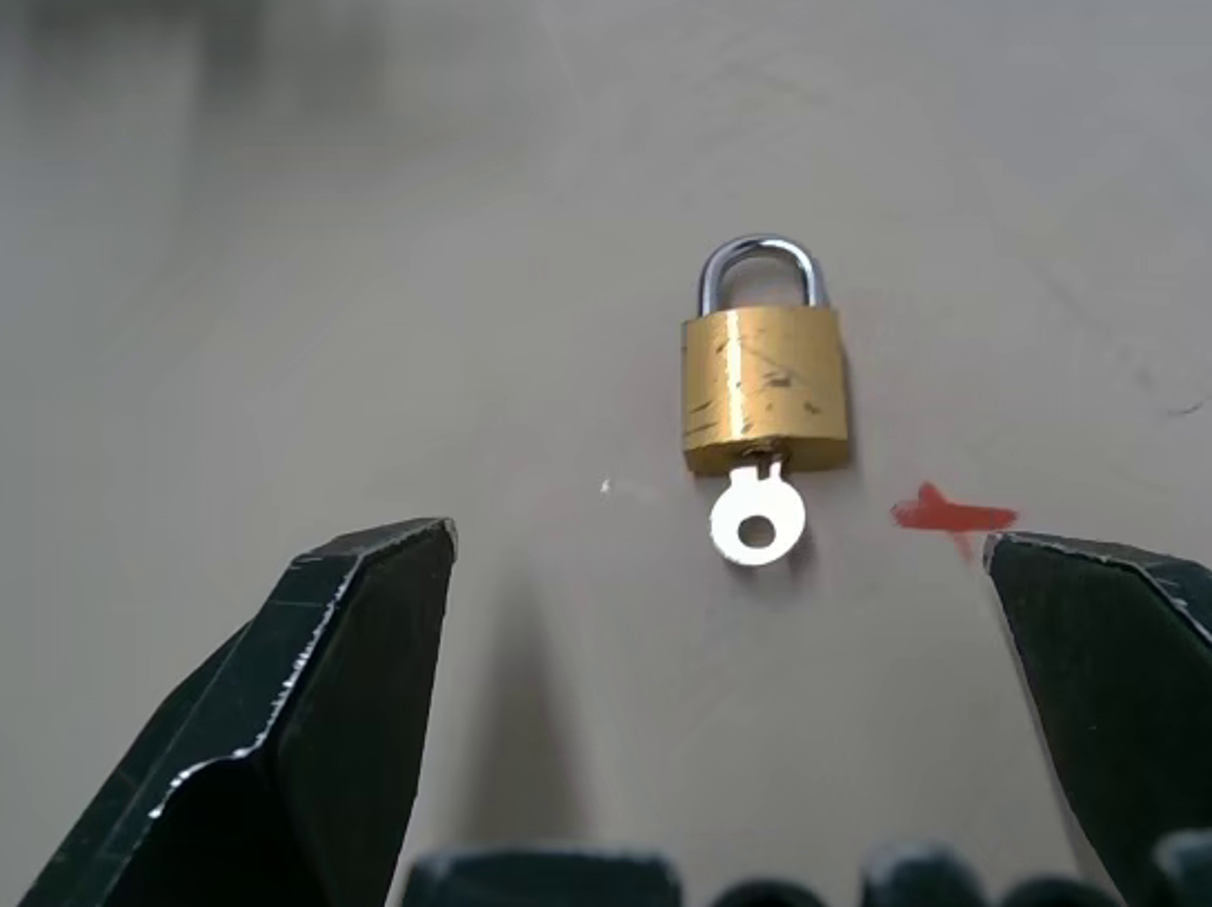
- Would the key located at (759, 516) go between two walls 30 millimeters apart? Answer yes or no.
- Yes.
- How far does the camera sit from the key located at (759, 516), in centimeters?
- Depth: 12 centimeters.
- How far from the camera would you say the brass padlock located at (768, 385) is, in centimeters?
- Somewhere near 12 centimeters.
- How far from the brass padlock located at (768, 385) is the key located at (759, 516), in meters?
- The distance is about 0.02 meters.
